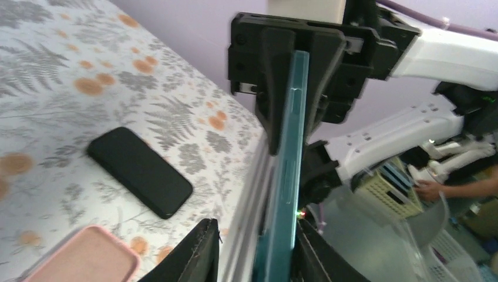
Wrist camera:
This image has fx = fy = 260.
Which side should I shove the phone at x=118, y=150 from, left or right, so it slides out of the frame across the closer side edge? Right
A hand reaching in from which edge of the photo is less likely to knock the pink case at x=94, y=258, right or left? Right
